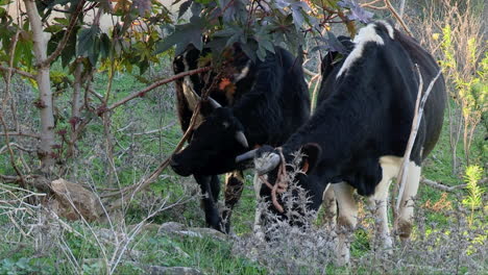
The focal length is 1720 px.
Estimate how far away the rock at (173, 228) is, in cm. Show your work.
Edge pixels: (158, 230), (185, 227)
Real size ≈ 18.6 cm
Apparent size = sqrt((185 - 158)^2 + (230 - 227)^2) = 27 px
Depth = focal length * real size / apparent size = 1720 * 18.6 / 27 = 1184.9 cm
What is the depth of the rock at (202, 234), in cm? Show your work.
Edge pixels: (180, 230), (227, 236)
Real size ≈ 32.2 cm
Apparent size = sqrt((227 - 180)^2 + (236 - 230)^2) = 47 px
Depth = focal length * real size / apparent size = 1720 * 32.2 / 47 = 1178.4 cm
